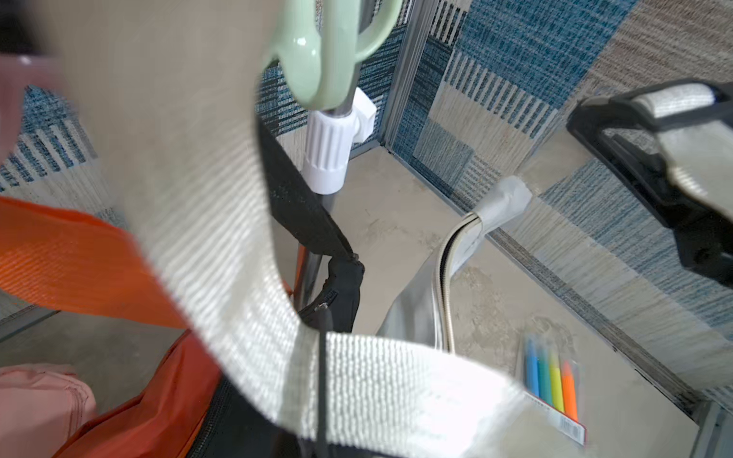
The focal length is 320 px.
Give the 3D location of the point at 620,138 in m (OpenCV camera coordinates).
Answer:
(0.136, -0.047, 0.194)

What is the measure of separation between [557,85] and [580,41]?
0.064m

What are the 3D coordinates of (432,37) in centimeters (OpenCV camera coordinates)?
(12.9, -36.2, 65.5)

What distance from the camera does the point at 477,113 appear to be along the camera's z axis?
26.30 inches

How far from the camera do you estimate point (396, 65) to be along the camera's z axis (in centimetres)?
71.2

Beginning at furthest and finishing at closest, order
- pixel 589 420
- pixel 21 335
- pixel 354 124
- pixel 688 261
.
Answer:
pixel 589 420 > pixel 21 335 > pixel 688 261 > pixel 354 124

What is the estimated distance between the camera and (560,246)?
0.684 meters

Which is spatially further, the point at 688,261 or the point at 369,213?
the point at 369,213

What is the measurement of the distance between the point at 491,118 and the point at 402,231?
0.267 meters

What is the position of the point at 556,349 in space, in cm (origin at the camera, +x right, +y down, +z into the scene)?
(30.8, 18.5, 58.8)

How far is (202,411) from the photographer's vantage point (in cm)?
25.5

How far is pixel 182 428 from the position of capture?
244mm

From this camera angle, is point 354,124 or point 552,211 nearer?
point 354,124

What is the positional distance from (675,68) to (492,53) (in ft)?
0.783

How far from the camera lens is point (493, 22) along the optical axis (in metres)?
0.567

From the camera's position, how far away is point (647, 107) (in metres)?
0.177

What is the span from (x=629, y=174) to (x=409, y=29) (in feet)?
1.889

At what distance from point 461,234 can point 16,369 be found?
40.4cm

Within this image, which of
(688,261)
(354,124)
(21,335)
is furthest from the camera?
(21,335)

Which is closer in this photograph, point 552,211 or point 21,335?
point 21,335

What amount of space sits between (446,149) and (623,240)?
1.144ft

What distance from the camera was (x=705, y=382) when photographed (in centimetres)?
61.6

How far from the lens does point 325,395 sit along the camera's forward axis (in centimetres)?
7.6
